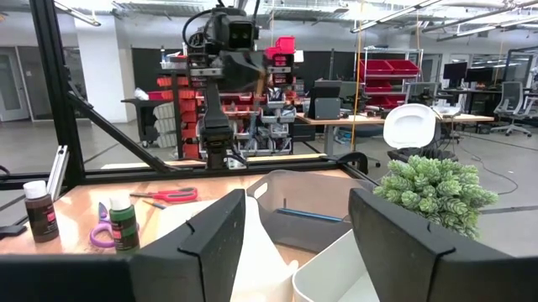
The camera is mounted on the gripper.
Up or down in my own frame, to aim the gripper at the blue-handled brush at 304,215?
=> down
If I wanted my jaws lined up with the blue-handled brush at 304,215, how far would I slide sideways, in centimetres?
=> 5.5 right
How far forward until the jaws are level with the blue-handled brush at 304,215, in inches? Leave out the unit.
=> 13.5
